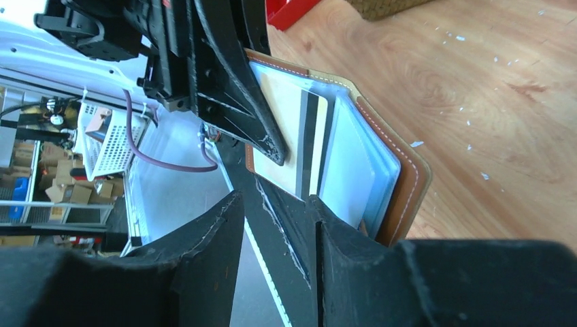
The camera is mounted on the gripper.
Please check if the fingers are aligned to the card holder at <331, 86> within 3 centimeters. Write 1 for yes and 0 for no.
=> 0
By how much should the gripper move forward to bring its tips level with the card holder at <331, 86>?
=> 0.049 meters
